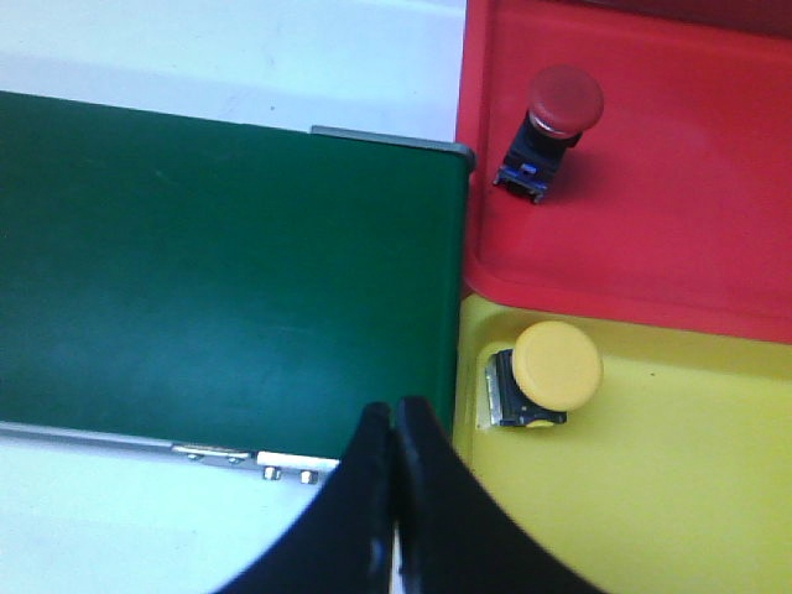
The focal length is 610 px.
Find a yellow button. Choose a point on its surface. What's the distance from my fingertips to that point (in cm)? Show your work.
Where the fingertips would meet: pixel (407, 449), depth ≈ 11.7 cm
Yellow button: pixel (557, 364), depth ≈ 25.5 cm
Ahead = object depth − fingertip depth = 25.5 − 11.7 = 13.8 cm
Right of the fingertips ≈ 6.6 cm
Down from the fingertips ≈ 0.2 cm
Distance = √(ahead² + right² + down²) = √(13.8² + 6.6² + 0.2²) = 15.3 cm
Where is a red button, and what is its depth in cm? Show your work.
Pixel: (564, 98)
Opposite edges: (531, 81), (599, 116)
Size in pixels = √((599 − 531)² + (116 − 81)²) = 76 px
Physical size ≈ 3.8 cm
Distance from the camera = focal length × physical size / size in pixels = 610 × 3.8 / 76 = 30.5 cm
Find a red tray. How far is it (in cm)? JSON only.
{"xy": [661, 225], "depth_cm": 37.0}
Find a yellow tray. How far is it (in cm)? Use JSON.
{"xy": [658, 491], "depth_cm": 31.4}
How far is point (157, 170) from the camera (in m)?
0.28
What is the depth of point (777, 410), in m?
0.34
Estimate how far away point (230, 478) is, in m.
0.30
